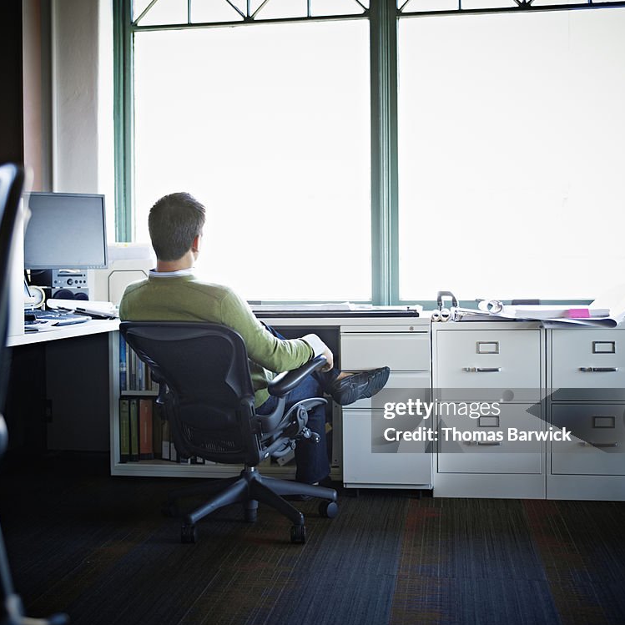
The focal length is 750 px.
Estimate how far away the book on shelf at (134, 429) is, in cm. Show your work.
Edge pixels: (134, 397), (135, 460)
Physical span ≈ 28.0 cm
Span in pixels = √((135 - 134)² + (460 - 397)²) = 63 px
Distance from the camera = focal length × physical span / span in pixels = 750 × 28.0 / 63 = 333.3 cm
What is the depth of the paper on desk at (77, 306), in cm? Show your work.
Edge pixels: (46, 303), (118, 310)
Physical span ≈ 28.9 cm
Span in pixels = √((118 - 46)² + (310 - 303)²) = 72 px
Distance from the camera = focal length × physical span / span in pixels = 750 × 28.9 / 72 = 301.0 cm
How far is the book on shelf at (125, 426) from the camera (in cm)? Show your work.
Edge pixels: (124, 398), (124, 460)
Physical span ≈ 27.5 cm
Span in pixels = 460 - 398 = 62 px
Distance from the camera = focal length × physical span / span in pixels = 750 × 27.5 / 62 = 332.7 cm
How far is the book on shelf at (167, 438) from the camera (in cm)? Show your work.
Edge pixels: (167, 420), (167, 460)
Physical span ≈ 17.6 cm
Span in pixels = 460 - 420 = 40 px
Distance from the camera = focal length × physical span / span in pixels = 750 × 17.6 / 40 = 330.0 cm
